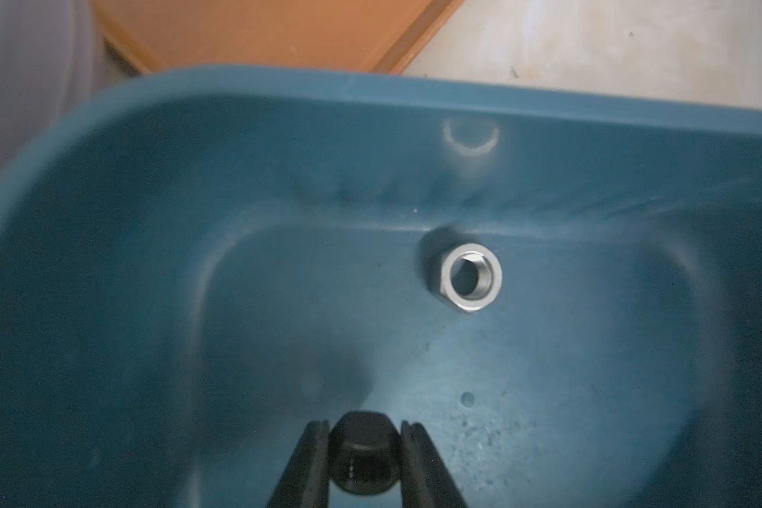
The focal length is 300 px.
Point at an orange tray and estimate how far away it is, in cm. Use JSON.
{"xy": [359, 22], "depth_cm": 11.9}
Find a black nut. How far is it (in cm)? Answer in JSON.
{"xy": [364, 437], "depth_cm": 8.2}
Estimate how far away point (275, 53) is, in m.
0.116
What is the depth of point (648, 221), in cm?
11.9
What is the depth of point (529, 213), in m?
0.117
